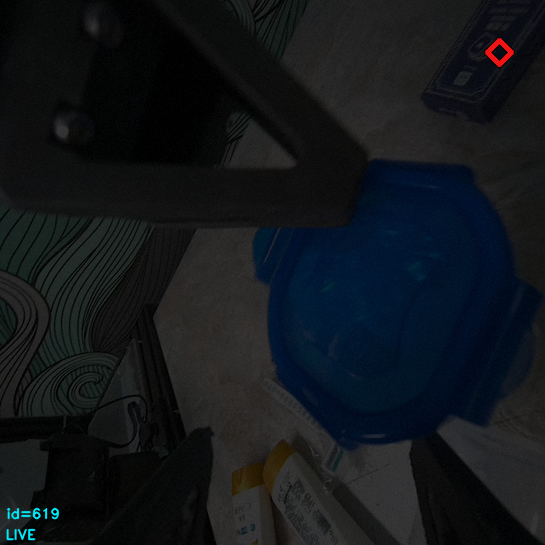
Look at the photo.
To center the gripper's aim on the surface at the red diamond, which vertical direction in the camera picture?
Up

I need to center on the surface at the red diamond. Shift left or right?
Right

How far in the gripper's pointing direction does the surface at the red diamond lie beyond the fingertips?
21.0 centimeters

